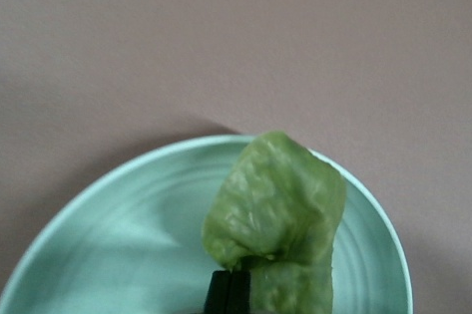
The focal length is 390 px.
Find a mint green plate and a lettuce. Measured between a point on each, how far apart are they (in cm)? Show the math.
Mint green plate: pixel (114, 246), depth ≈ 17.0 cm
Lettuce: pixel (277, 216), depth ≈ 15.5 cm
Gap in the image plane ≈ 7.3 cm
Depth gap = 17.0 - 15.5 = 1.5 cm
Straight-line distance = √(gap in the image plane² + depth gap²) = √(7.3² + 1.5²) = 7.5 cm
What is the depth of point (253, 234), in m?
0.15
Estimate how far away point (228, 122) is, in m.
0.19
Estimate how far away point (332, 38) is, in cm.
21.3
